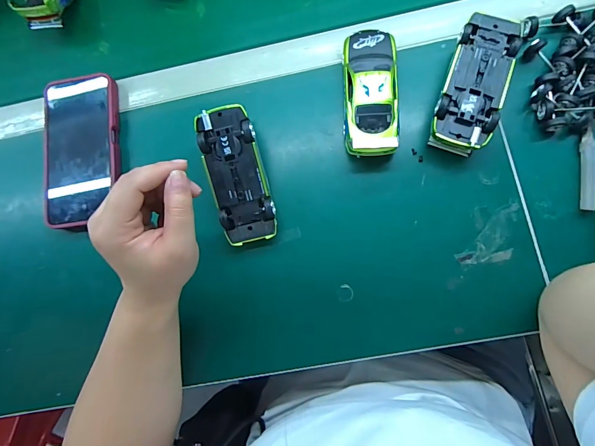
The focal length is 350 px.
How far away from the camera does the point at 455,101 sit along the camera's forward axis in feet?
1.015

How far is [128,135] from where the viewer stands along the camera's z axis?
387mm

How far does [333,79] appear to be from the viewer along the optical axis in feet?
1.152

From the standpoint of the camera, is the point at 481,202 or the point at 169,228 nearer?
the point at 169,228

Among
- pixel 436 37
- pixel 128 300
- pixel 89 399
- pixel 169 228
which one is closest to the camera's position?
pixel 169 228

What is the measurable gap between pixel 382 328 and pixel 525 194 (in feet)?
0.617

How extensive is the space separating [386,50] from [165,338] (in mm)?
331

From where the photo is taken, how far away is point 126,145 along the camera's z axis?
0.387m

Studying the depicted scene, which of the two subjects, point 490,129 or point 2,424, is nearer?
point 490,129

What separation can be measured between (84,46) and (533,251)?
57.3cm

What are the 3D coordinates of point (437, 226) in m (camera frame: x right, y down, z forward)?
(0.136, 0.002, 0.339)

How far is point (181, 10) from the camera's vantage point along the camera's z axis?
426 mm

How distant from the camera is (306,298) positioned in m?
0.347

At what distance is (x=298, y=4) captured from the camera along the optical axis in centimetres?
42.0

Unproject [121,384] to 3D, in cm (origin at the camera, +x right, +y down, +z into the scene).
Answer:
(-14.1, 12.9, 29.0)

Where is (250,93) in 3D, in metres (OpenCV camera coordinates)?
(-0.051, -0.142, 0.367)

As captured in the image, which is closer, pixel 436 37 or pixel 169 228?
pixel 169 228

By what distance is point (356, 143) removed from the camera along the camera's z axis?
0.319m

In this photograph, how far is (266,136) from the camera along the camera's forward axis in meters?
0.367

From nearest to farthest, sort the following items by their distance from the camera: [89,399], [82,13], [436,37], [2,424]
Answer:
[89,399]
[436,37]
[82,13]
[2,424]

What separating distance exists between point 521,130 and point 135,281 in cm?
37.6

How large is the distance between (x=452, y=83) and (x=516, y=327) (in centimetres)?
23.3

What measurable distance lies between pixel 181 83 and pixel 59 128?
14.0cm
